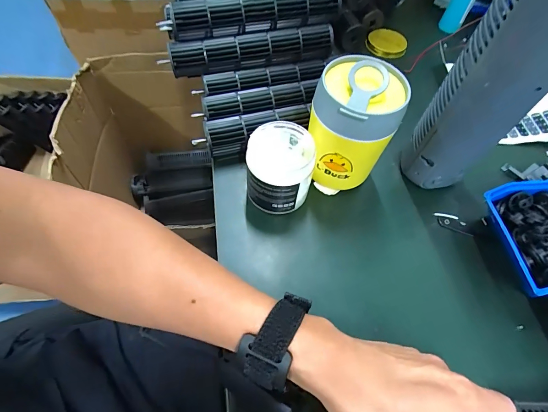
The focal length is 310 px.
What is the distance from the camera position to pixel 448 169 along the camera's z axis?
1.207 feet

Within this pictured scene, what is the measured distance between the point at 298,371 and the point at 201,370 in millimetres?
261

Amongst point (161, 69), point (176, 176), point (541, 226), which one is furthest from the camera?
point (176, 176)

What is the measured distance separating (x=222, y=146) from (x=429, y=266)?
0.942ft

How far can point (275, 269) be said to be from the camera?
349 mm

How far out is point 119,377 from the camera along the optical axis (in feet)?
1.245

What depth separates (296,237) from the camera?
1.218 feet

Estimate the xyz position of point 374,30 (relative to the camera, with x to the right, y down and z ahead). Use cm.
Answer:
(18.9, -33.0, 57.6)

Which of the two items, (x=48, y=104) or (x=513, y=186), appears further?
(x=48, y=104)

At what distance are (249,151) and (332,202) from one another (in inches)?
5.00

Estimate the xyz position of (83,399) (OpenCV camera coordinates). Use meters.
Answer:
(-0.207, 0.210, 0.344)

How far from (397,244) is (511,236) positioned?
115 mm

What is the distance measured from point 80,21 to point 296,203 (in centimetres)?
109.4

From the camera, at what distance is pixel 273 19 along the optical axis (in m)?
0.426

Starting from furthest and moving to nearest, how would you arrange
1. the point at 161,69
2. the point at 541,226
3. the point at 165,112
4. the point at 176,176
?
the point at 176,176, the point at 165,112, the point at 161,69, the point at 541,226

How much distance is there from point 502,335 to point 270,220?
10.67 inches

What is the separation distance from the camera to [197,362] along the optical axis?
41.1cm

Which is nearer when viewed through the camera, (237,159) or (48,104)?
(237,159)

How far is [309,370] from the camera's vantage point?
0.195 meters

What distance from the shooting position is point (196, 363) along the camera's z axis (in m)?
0.410

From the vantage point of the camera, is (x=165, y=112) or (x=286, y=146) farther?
(x=165, y=112)

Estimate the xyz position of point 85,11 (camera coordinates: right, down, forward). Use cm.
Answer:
(-59.1, -61.2, 97.6)

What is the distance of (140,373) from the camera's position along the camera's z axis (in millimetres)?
397
